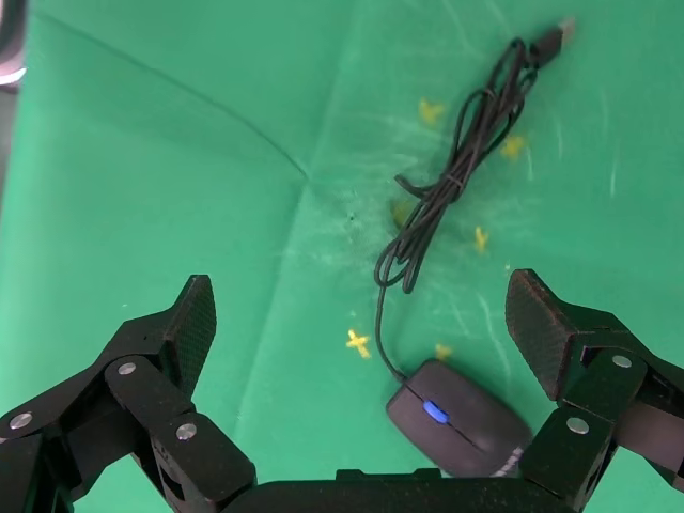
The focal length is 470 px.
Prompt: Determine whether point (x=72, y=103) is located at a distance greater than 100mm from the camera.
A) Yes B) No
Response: A

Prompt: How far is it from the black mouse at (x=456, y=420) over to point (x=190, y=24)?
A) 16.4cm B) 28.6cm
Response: B

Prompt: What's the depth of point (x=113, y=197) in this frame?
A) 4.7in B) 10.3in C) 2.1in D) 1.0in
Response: B

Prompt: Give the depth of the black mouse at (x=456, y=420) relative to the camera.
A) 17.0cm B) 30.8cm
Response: B

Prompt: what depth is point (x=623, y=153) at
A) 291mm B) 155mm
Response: A

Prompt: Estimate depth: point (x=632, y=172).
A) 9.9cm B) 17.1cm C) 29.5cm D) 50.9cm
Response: C

